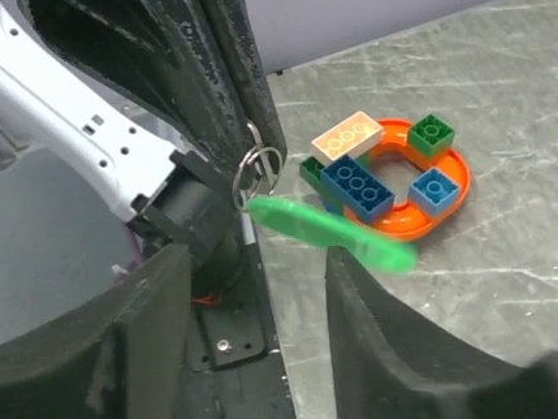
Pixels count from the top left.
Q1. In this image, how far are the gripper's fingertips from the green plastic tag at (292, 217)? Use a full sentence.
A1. The green plastic tag at (292, 217) sits 1.4cm from the gripper's fingertips.

